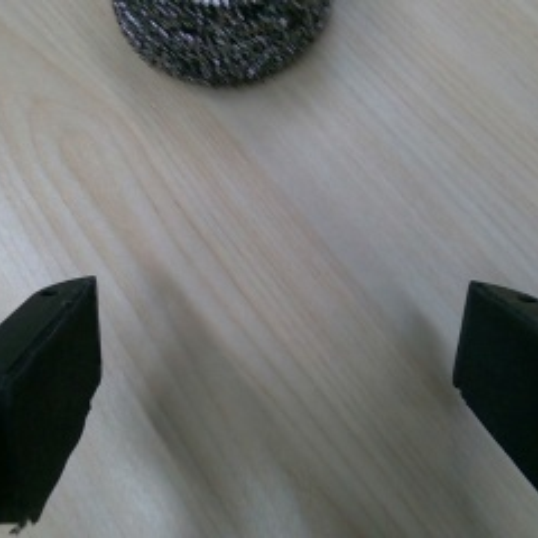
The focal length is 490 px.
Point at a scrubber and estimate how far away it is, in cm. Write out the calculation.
Pixel: (223, 39)
Endpoints: (128, 43), (310, 43)
Apparent size = 310 - 128 = 182 px
Real size ~ 4.9 cm
Depth = focal length * real size / apparent size = 490 * 4.9 / 182 = 13.2 cm
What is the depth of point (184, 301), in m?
0.120
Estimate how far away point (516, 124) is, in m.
0.119
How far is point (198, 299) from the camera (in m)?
0.119
